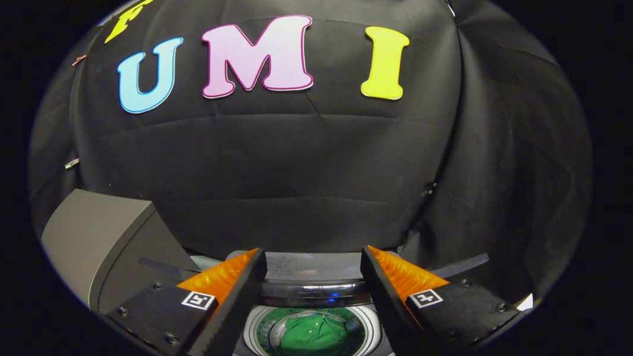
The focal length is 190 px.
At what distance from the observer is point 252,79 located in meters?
0.493

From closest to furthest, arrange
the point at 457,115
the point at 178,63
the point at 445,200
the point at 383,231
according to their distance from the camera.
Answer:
the point at 178,63 < the point at 457,115 < the point at 445,200 < the point at 383,231

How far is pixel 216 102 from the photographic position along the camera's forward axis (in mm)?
521

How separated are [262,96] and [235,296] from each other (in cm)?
59.2

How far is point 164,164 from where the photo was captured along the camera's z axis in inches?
24.17

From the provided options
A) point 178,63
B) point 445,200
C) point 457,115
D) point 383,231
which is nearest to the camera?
point 178,63

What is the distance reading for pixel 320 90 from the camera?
53.0cm

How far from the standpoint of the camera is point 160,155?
590 mm

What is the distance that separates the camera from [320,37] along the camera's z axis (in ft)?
1.408

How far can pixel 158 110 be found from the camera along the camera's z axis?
1.610 ft

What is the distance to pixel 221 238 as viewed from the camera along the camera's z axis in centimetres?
85.5

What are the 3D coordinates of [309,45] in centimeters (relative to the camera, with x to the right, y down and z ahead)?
(-2.0, -45.9, 44.3)

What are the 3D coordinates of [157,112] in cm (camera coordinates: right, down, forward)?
(-60.7, -28.2, 49.3)

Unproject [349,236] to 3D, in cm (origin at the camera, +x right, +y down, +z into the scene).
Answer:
(16.4, 33.0, 89.8)

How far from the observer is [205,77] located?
46.5 cm

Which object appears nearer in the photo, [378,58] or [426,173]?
[378,58]

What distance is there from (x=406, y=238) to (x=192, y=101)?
4.160 feet

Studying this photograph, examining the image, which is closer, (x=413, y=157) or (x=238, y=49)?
(x=238, y=49)

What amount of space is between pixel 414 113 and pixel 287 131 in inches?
17.74

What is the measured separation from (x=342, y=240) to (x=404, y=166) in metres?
0.505

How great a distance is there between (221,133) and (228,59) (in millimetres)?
294

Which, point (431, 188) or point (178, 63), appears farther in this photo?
point (431, 188)

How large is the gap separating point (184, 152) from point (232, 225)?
43.3cm
